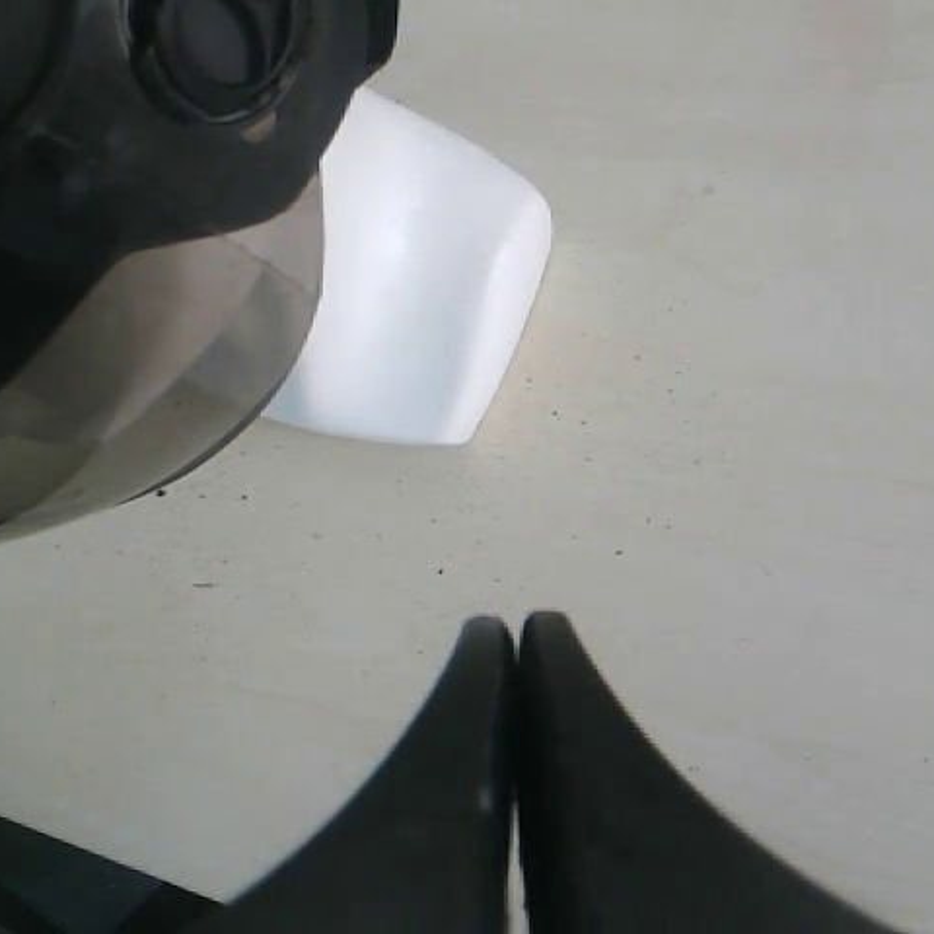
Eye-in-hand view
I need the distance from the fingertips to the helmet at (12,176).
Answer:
Looks like 3.9 in.
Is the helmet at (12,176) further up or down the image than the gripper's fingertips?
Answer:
The helmet at (12,176) is further up in the image.
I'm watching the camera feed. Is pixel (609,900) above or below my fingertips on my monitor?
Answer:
In the image, pixel (609,900) is below the fingertips.
